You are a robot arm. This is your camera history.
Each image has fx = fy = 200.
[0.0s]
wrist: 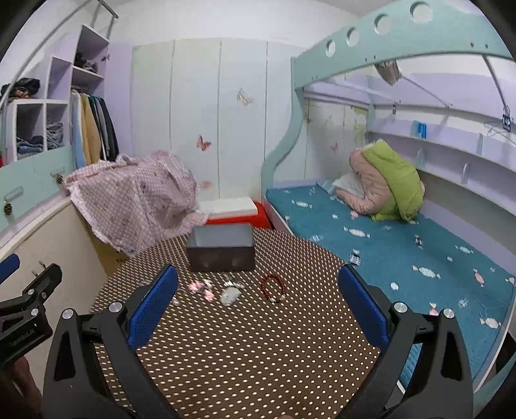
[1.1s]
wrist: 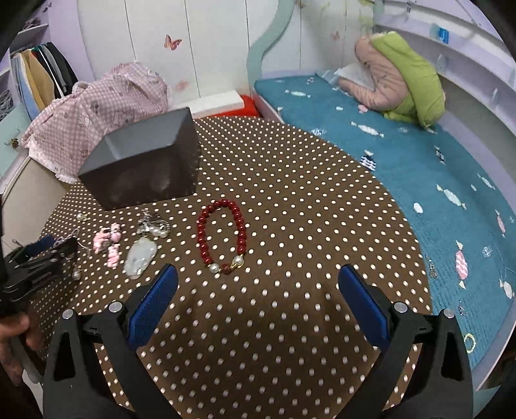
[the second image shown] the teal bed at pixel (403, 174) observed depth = 597 millimetres
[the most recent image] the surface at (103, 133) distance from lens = 579 millimetres
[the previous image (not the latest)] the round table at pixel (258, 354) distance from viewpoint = 232 millimetres
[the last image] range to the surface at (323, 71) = 1257 millimetres
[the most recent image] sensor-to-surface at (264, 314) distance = 133 millimetres
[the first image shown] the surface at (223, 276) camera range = 398 millimetres
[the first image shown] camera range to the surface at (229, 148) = 1591 millimetres
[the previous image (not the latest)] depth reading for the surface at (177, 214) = 1270 millimetres
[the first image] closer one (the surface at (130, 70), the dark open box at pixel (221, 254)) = the dark open box at pixel (221, 254)
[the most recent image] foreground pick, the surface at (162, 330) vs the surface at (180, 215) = the surface at (162, 330)
